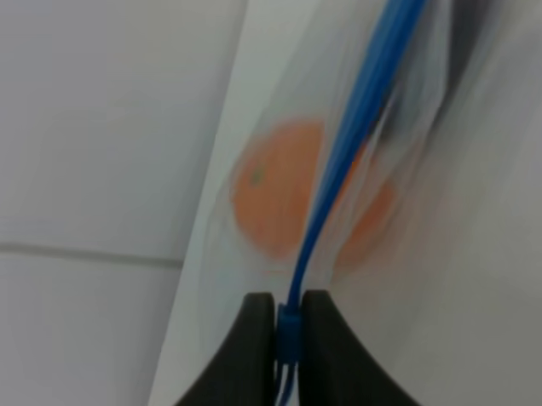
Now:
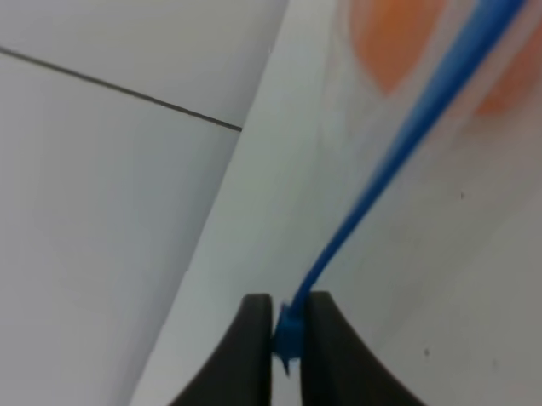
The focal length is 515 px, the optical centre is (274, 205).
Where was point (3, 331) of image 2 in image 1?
out of view
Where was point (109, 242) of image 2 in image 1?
[64, 394]
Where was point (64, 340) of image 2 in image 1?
out of view
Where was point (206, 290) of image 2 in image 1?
out of view
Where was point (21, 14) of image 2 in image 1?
out of view
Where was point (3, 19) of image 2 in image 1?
out of view
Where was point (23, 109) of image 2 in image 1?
out of view
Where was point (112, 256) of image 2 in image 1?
out of view
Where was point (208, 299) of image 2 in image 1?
out of view
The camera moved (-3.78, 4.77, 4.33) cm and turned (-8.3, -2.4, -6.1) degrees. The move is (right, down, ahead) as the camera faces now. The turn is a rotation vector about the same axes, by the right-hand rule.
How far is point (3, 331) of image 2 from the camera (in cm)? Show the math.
Same point in image 1: out of view, so can't triangulate
Depth by eye ≈ 45.5 cm
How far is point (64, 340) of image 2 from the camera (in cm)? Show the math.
Same point in image 1: out of view, so can't triangulate
Depth by eye ≈ 47.5 cm
